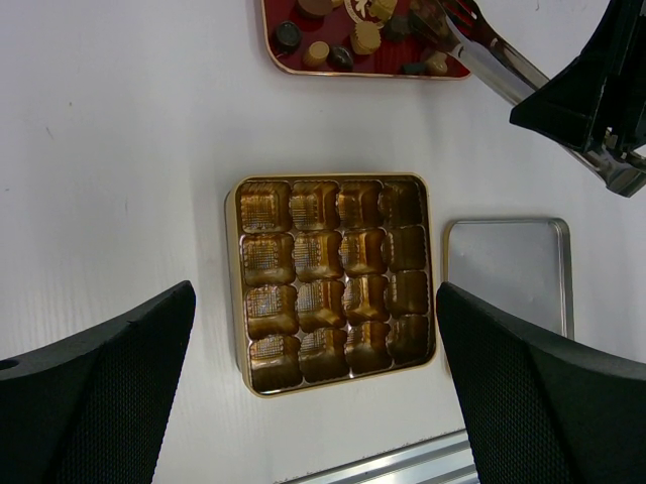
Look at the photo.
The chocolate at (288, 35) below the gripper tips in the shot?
No.
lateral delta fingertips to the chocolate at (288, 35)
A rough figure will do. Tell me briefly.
Best guess: 0.03 m left.
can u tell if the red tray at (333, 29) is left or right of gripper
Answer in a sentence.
I'm going with right.
